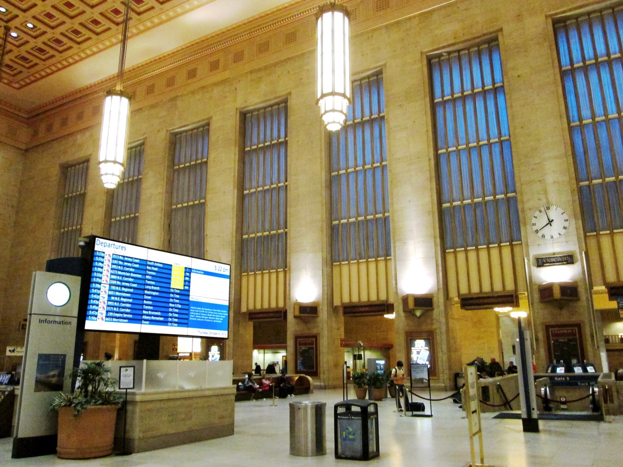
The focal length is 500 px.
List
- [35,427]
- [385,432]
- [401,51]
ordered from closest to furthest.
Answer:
[35,427], [385,432], [401,51]

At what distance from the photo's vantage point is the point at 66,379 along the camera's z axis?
7.93 meters

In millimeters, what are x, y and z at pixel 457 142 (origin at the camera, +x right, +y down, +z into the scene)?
(5629, -3533, 19359)

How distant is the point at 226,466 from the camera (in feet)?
20.6

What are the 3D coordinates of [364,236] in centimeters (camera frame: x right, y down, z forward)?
(219, 12, 2055)

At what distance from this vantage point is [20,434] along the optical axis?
720 cm

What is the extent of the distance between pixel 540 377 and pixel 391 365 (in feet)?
44.7

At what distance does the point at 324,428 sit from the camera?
728 centimetres

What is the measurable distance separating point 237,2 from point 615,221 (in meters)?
17.8

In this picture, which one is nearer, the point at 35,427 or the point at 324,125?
the point at 35,427

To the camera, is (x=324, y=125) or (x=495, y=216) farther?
(x=324, y=125)

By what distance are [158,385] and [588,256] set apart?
46.6ft

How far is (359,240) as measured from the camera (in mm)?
20641

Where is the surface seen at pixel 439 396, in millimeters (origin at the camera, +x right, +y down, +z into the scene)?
(4197, 5364, 16453)

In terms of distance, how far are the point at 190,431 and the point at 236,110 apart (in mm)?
18862

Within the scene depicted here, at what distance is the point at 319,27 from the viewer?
12.1 m

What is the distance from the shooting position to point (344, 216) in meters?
21.2

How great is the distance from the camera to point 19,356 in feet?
93.7

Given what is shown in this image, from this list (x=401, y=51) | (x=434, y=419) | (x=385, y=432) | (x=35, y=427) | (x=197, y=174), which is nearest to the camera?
(x=35, y=427)

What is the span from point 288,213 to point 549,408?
13.4m

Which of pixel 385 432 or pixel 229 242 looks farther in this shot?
pixel 229 242

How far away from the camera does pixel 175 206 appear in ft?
84.2

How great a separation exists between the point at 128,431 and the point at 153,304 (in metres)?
2.11
